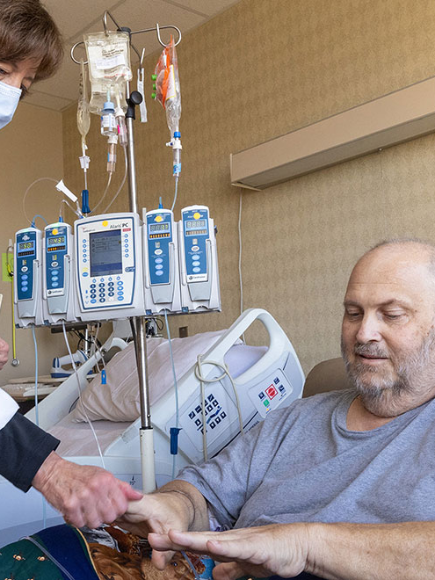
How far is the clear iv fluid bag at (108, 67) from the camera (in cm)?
187.7
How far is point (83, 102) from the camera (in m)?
1.98
